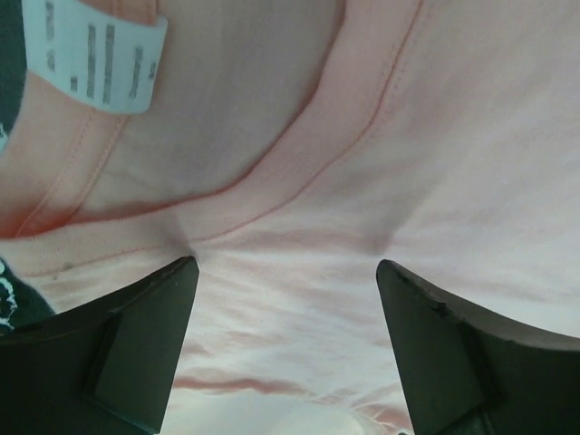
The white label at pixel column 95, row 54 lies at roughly 3.8 inches from the camera.
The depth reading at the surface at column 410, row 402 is 4.4 inches.
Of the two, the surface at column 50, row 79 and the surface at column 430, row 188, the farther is the surface at column 430, row 188.
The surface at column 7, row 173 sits 4.8 inches from the camera.
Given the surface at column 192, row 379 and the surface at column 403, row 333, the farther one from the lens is the surface at column 192, row 379.
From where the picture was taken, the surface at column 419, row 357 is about 4.1 inches away.
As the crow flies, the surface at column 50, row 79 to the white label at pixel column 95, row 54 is 0.7 inches.
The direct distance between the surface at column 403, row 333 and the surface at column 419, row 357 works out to 0.6 inches.
